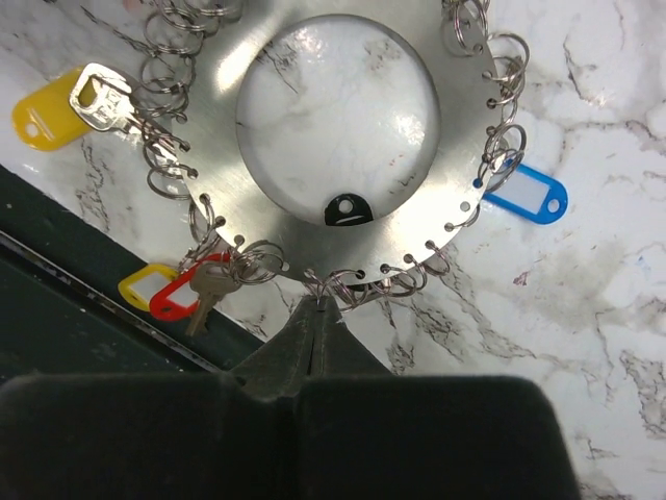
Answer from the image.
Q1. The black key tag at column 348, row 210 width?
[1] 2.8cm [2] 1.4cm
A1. 2

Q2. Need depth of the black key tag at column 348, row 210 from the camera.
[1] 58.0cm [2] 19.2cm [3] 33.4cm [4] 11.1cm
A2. 2

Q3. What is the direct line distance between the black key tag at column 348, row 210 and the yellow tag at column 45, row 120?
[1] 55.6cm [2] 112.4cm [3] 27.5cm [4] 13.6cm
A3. 4

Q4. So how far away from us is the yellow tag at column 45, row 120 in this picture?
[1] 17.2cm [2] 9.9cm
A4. 1

